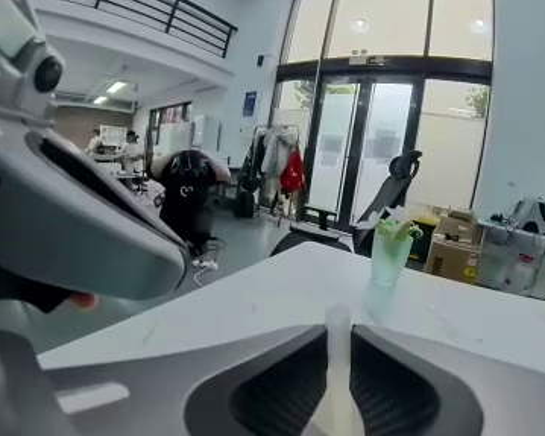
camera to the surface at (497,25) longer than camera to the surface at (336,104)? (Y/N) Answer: N.
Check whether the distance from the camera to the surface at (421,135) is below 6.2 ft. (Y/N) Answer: N.
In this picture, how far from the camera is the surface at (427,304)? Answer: Along the camera's viewing axis, the surface at (427,304) is 1.0 ft out.
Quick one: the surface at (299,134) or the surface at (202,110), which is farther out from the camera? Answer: Ranking the surface at (202,110) and the surface at (299,134) by depth, the farther comes out as the surface at (202,110).
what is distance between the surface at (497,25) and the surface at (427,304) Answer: Straight-line distance, the surface at (497,25) to the surface at (427,304): 10.9 ft.
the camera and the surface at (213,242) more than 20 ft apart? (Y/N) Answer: N.
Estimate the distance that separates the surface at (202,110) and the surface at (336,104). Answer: The 3D distance between the surface at (202,110) and the surface at (336,104) comes to 10.1 ft.
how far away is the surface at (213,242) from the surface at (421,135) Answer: A string stretched from the surface at (421,135) to the surface at (213,242) would measure 9.3 ft.
